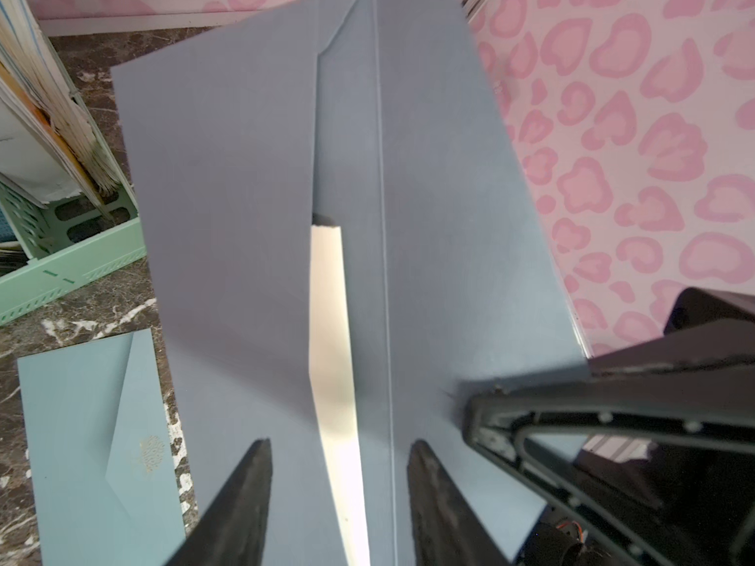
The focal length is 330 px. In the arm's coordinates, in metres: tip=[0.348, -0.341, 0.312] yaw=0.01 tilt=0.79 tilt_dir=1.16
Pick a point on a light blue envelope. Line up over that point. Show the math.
Light blue envelope: at (110, 521)
Going straight down, the gripper lands at: (317, 442)
Offset right in the image ≈ -0.103 m
Offset up in the image ≈ -0.112 m
Image right, in the arm's axes = (cos(yaw), sin(yaw)) = (cos(0.01), sin(0.01)) = (1.000, 0.010)
Image up, in the arm's axes = (-sin(yaw), cos(yaw)) = (-0.010, 1.000)
Move = offset right · image right + offset up · image up = -0.103 · (1.000, 0.010) + (-0.112) · (-0.010, 1.000) = (-0.102, -0.113) m
New position = tip + move = (0.348, -0.341) + (-0.102, -0.113) = (0.246, -0.454) m
Length of the move = √((-0.102)² + (-0.113)²) = 0.152 m
Lined up to begin with (within 0.02 m)? 0.152 ≥ 0.02, so no
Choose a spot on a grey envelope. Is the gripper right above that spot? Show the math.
Grey envelope: at (336, 95)
Going straight down, the gripper lands at: (317, 442)
Offset right in the image ≈ -0.011 m, after correcting for the viewing angle (in raw pixels, the point is right of the landing spot)
Offset up in the image ≈ 0.092 m
Image right, in the arm's axes = (cos(yaw), sin(yaw)) = (cos(0.01), sin(0.01)) = (1.000, 0.010)
Image up, in the arm's axes = (-sin(yaw), cos(yaw)) = (-0.010, 1.000)
Move = offset right · image right + offset up · image up = -0.011 · (1.000, 0.010) + 0.092 · (-0.010, 1.000) = (-0.012, 0.092) m
New position = tip + move = (0.348, -0.341) + (-0.012, 0.092) = (0.336, -0.249) m
Length of the move = √((-0.012)² + 0.092²) = 0.093 m
Lined up (within 0.02 m)? 0.093 ≥ 0.02, so no
